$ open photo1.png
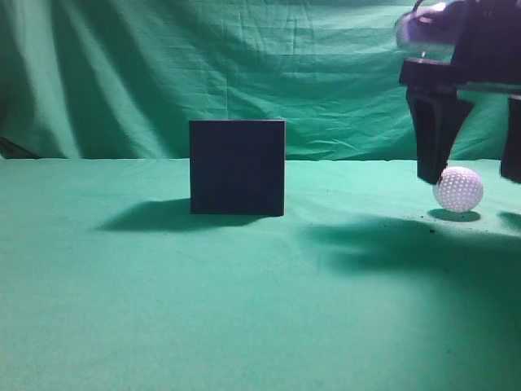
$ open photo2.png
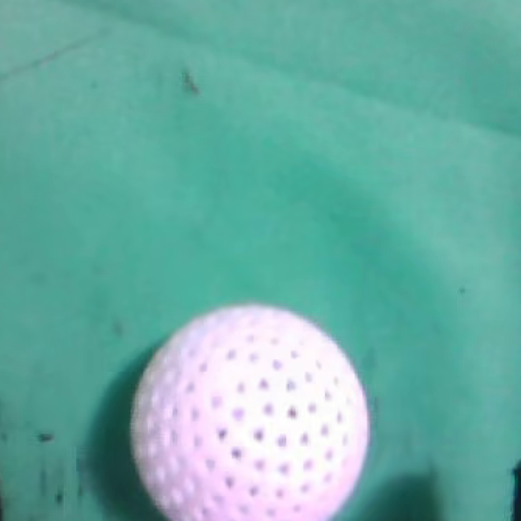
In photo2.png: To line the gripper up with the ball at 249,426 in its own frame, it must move 0.2 in up.
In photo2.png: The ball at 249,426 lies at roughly 4.7 in from the camera.
